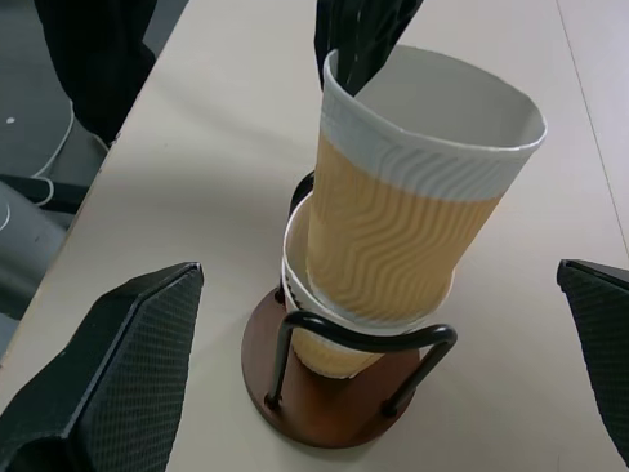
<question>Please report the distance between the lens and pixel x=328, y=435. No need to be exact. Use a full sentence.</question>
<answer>The image puts pixel x=328, y=435 at a depth of 27 centimetres.</answer>
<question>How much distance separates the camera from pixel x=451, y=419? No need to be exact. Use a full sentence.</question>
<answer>As far as I can tell, pixel x=451, y=419 is 29 centimetres from the camera.</answer>
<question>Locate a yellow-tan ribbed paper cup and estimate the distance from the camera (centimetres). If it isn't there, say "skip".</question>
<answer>x=406, y=218, 16 centimetres</answer>
